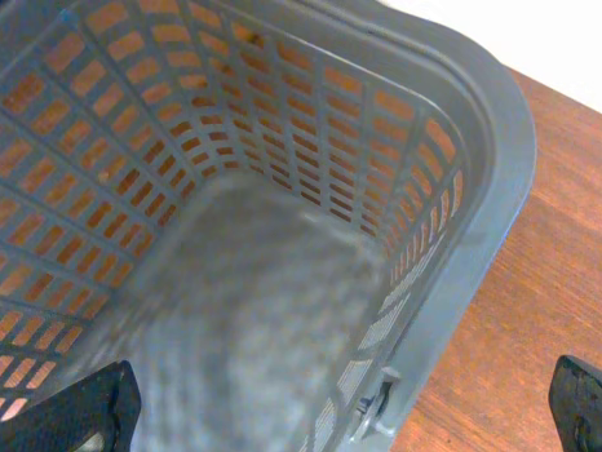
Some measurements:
**Up or down from the gripper's aim in the wrist cam: how far to the grey basket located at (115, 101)?**
The vertical component of the grey basket's offset from the gripper axis, in the wrist image, is 2.0 cm up.

**How far does the arm still need to advance before the fingertips are even with the grey basket?**
The approach-axis offset between the TCP and the grey basket is 27.8 cm.

**Check whether the grey basket lies right of the TCP. Yes or no?**
no

